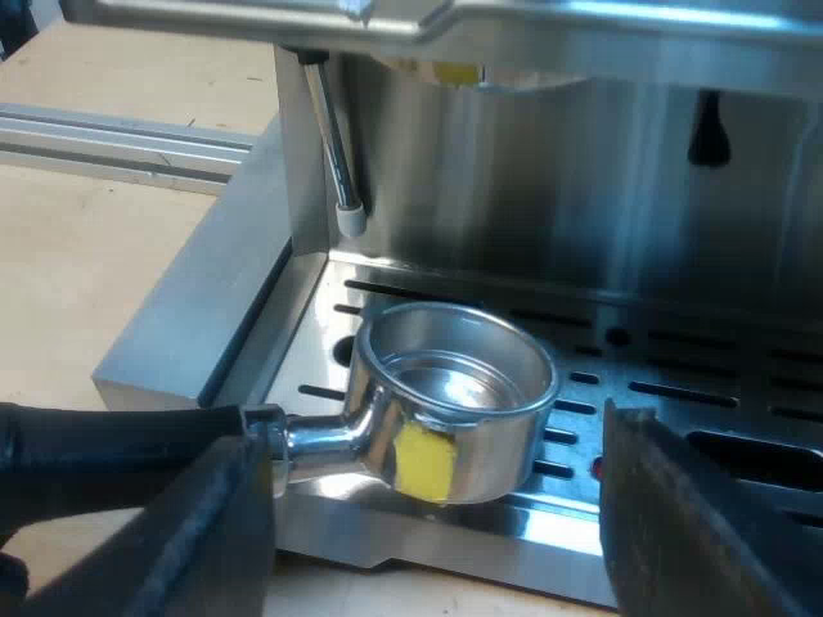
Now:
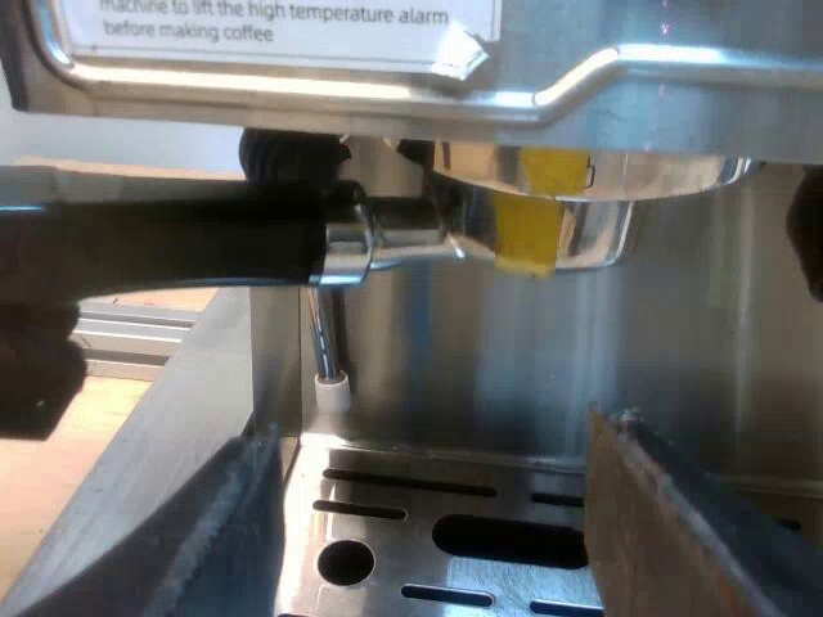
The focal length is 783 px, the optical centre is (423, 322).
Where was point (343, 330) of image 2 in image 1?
[356, 166]
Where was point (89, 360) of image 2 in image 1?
[169, 176]
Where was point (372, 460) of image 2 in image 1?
[389, 275]
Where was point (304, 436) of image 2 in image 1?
[332, 252]
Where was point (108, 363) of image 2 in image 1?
[184, 179]
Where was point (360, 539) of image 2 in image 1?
hidden
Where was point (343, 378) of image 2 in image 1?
[359, 206]
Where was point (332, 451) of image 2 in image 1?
[355, 266]
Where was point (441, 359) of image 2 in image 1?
[438, 192]
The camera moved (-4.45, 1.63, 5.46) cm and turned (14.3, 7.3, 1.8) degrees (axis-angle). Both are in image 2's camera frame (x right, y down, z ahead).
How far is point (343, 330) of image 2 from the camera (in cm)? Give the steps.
Same point in image 1: (356, 166)
Lens distortion: small
With the camera's turn undone = (356, 166) rotated by (-14.3, -7.3, -1.8) degrees = (254, 366)
Shift in x = 254 - 343 = -89 px
Pixels from centre = 254 - 423 = -169 px
Depth = (focal length * move right - pixels from centre * move ahead) / shift = (783 * (-4.45) - (-169) * 5.46) / (-89) = (-3484.35 - (-922.74)) / (-89) = -2561.61 / (-89) = 28.8 cm
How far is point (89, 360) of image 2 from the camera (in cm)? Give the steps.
Same point in image 1: (169, 176)
Lens distortion: small
With the camera's turn undone = (169, 176) rotated by (-14.3, -7.3, -1.8) degrees = (56, 381)
Shift in x = 56 - 89 = -33 px
Pixels from centre = 56 - 423 = -367 px
Depth = (focal length * move right - pixels from centre * move ahead) / shift = (783 * (-4.45) - (-367) * 5.46) / (-33) = (-3484.35 - (-2003.82)) / (-33) = -1480.53 / (-33) = 44.9 cm
